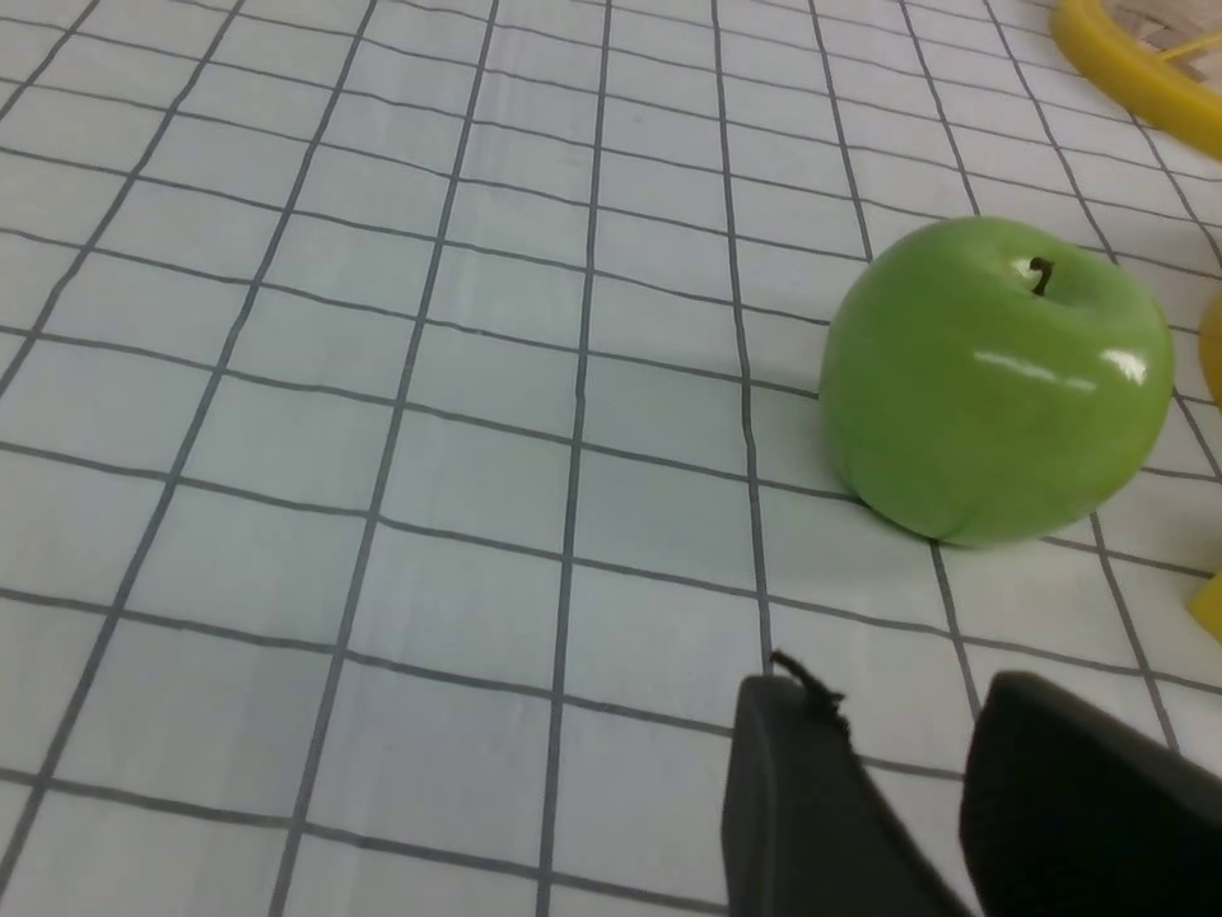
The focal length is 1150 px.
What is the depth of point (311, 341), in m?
0.308
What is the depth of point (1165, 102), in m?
0.502
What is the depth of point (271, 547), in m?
0.258
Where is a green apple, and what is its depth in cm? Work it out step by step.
Location: (1001, 352)
Endpoints: (918, 532), (1063, 242)
Span in pixels = sqrt((1063 - 918)^2 + (532 - 242)^2) = 324 px
Real span ≈ 7.7 cm
Depth = focal length * real span / span in pixels = 1150 * 7.7 / 324 = 27.3 cm
